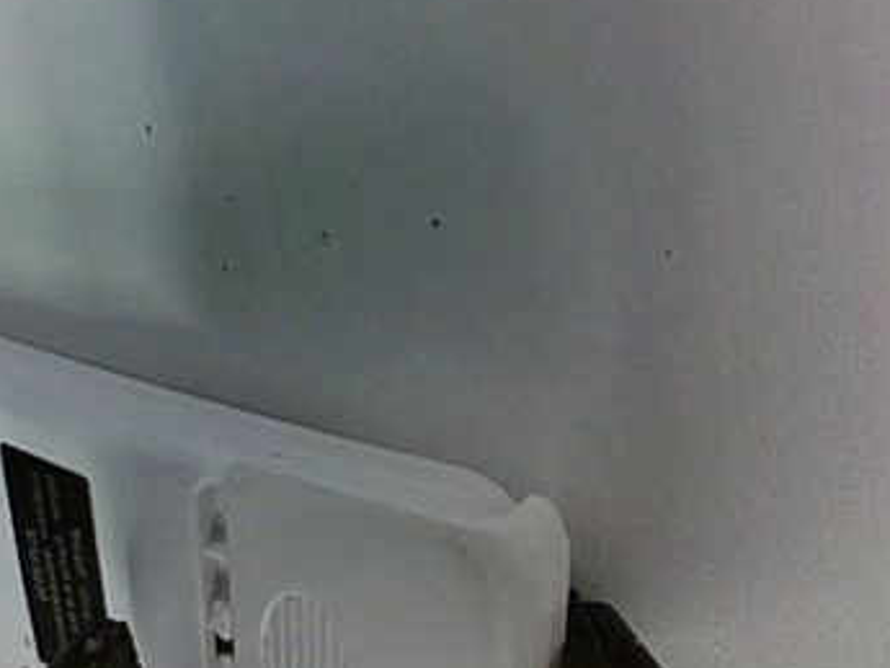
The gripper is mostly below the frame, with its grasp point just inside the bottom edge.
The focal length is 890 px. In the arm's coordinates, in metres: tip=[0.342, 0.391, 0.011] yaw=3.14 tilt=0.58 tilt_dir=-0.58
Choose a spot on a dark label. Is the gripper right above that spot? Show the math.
Dark label: pixel (50, 506)
Going straight down, the gripper lands at: (339, 662)
Error right in the picture ≈ -0.041 m
Error up in the picture ≈ 0.012 m
Picture right, in the arm's axes = (cos(yaw), sin(yaw)) = (cos(3.14), sin(3.14)) = (-1.000, 0.002)
Picture up, in the arm's axes = (-sin(yaw), cos(yaw)) = (-0.002, -1.000)
Move = error right × picture right + error up × picture up = -0.041 × (-1.000, 0.002) + 0.012 × (-0.002, -1.000) = (0.041, -0.012) m
Target = tip + move = (0.342, 0.391) + (0.041, -0.012) = (0.383, 0.379) m
Distance to move = √(0.041² + (-0.012)²) = 0.043 m
Lined up (within 0.02 m)? 0.043 ≥ 0.02, so no
